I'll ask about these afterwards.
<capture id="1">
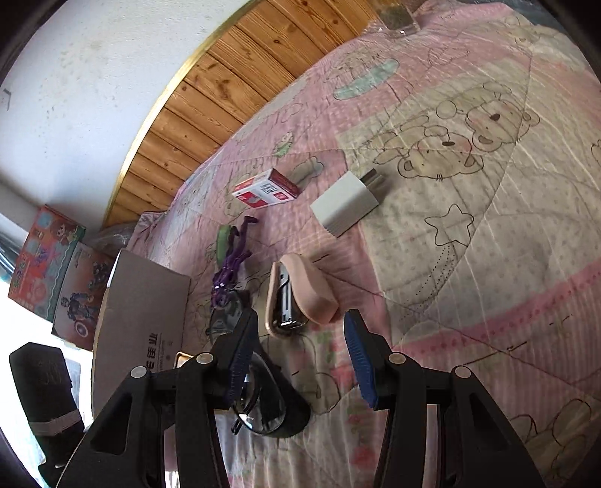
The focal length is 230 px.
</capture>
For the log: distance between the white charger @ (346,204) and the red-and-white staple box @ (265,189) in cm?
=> 10.0 centimeters or so.
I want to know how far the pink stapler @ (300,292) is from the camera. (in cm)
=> Somewhere near 14.3 centimeters.
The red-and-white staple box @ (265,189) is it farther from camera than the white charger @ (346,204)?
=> Yes
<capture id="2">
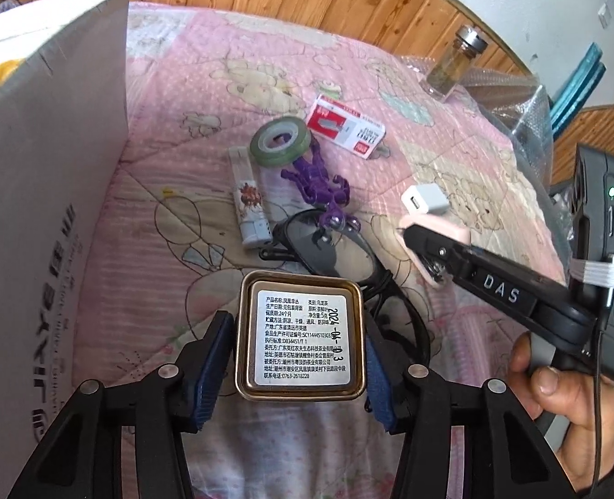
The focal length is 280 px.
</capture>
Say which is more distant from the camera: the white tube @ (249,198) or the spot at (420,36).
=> Looks like the spot at (420,36).
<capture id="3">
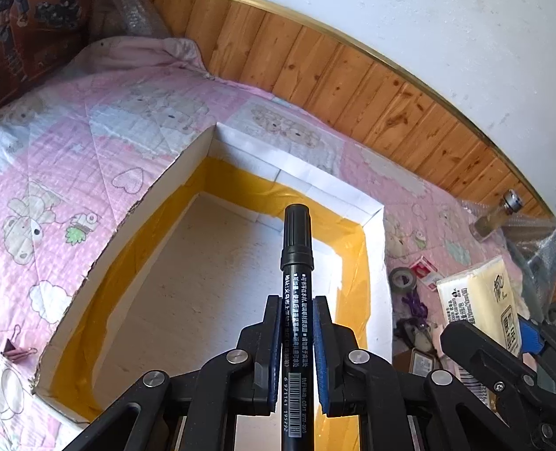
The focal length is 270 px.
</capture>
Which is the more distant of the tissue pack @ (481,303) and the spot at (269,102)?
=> The spot at (269,102) is deeper.
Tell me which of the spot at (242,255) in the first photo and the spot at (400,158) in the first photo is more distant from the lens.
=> That's the spot at (242,255) in the first photo.
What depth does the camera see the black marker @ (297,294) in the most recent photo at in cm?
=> 11.4 centimeters from the camera.
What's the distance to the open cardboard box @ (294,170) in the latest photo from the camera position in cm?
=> I'd estimate 30.3 centimeters.
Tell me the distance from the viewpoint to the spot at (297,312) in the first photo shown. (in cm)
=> The depth is 14.8 centimeters.
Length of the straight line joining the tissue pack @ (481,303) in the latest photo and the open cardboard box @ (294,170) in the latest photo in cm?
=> Best guess: 24.2 centimeters.
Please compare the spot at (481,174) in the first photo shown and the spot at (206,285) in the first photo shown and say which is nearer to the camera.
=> Looks like the spot at (481,174) in the first photo shown.
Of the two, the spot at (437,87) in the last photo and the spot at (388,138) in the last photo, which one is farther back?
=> The more distant is the spot at (388,138) in the last photo.
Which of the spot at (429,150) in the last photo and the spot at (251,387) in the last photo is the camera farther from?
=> That would be the spot at (429,150) in the last photo.
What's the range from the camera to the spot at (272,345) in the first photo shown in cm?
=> Estimated at 16.8 centimeters.
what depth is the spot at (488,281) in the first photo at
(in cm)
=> Somewhere near 8.9 centimeters.
